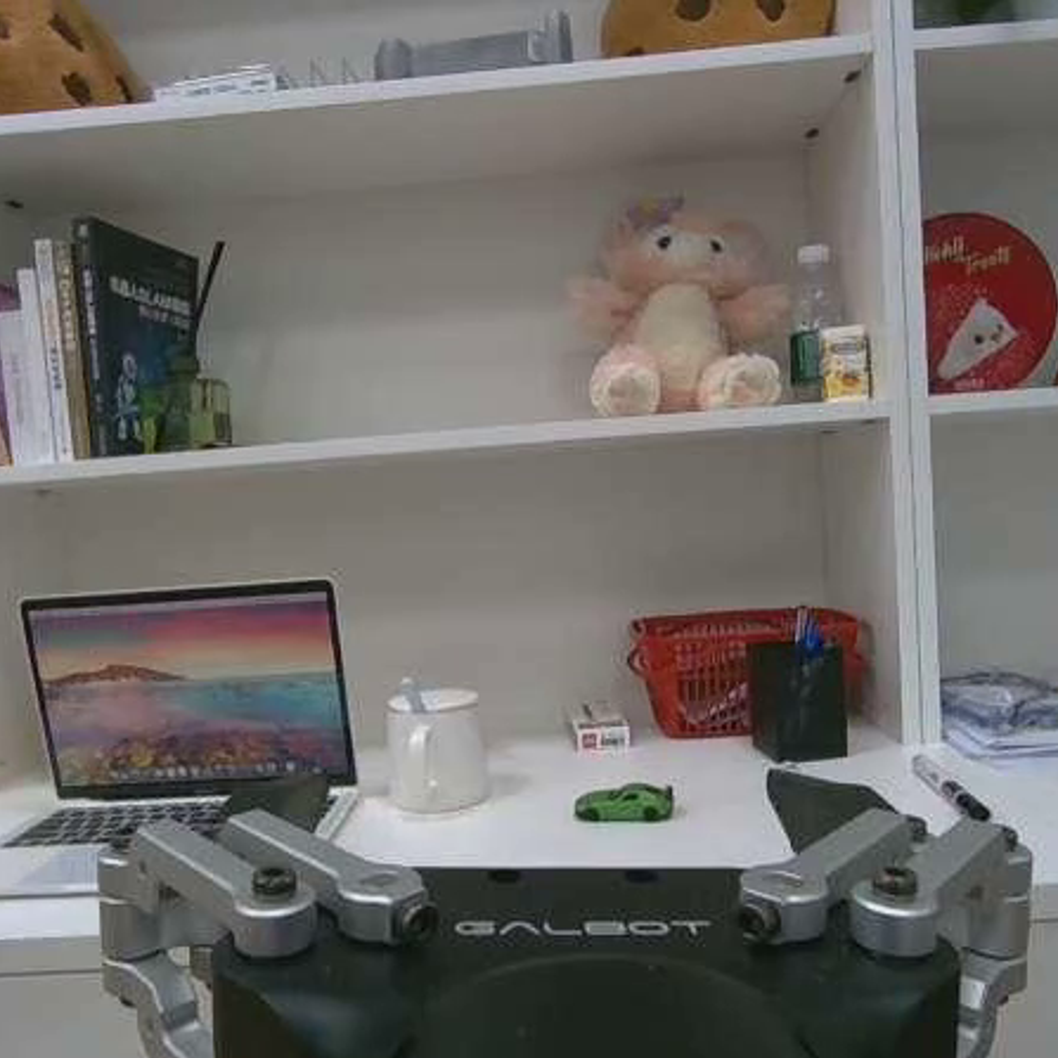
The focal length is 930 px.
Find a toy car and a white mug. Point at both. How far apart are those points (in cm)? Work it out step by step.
Toy car: pixel (635, 803), depth ≈ 76.1 cm
White mug: pixel (439, 768), depth ≈ 81.9 cm
Gap in the image plane ≈ 16.6 cm
Depth gap = 81.9 - 76.1 = 5.8 cm
Total distance = √(gap in the image plane² + depth gap²) = √(16.6² + 5.8²) = 17.6 cm
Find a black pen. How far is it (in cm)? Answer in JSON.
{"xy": [924, 768], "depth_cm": 82.4}
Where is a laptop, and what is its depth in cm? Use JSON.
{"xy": [192, 697], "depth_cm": 86.9}
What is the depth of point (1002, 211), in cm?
110.4
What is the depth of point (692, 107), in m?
0.963
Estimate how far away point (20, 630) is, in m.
1.067
